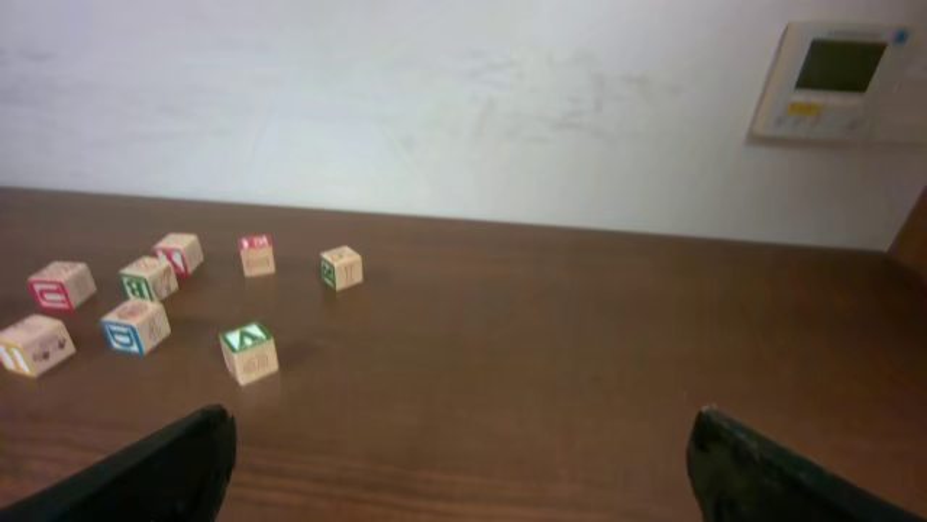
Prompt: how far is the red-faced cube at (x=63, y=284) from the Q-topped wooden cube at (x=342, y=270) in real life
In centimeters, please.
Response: 23.4 cm

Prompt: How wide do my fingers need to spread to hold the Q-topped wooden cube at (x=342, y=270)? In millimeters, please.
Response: 40 mm

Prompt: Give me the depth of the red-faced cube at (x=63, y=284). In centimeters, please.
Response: 39.8 cm

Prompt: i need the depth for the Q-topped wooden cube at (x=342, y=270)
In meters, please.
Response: 0.458 m

